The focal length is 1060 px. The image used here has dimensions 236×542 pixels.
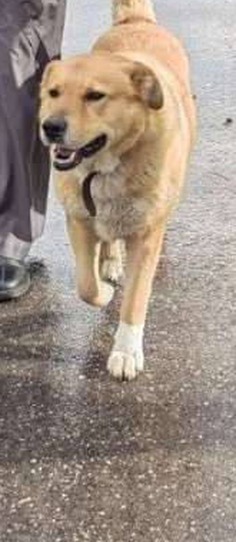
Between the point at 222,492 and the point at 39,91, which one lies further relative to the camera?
the point at 39,91

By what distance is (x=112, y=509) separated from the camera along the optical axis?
2961 millimetres

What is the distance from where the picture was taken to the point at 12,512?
116 inches

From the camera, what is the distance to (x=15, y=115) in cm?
394

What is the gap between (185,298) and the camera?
13.5 feet

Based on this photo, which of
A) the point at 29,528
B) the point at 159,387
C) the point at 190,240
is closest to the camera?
the point at 29,528

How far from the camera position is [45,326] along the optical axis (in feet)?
12.9

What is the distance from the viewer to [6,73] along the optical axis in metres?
3.89

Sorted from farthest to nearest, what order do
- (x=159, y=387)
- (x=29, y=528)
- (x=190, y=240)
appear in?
(x=190, y=240)
(x=159, y=387)
(x=29, y=528)

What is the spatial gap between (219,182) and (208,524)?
2.48m

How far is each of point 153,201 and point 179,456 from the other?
2.78 ft

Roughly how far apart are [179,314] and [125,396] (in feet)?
2.00

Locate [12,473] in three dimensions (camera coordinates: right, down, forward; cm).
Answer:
(-31, 59, 310)

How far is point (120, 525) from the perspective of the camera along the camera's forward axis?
2898 millimetres

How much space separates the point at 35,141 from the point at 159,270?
0.75m

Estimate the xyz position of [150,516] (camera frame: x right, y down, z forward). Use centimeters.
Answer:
(9, 67, 293)

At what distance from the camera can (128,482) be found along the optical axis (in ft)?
10.1

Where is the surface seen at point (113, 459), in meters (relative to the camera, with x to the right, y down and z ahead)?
(-0.01, 0.56, 3.17)

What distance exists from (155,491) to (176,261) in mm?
1511

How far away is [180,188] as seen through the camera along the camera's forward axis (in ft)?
12.6

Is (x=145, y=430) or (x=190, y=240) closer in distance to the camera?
(x=145, y=430)

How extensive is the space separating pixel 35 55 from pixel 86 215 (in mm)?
757

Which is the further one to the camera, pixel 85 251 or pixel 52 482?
pixel 85 251
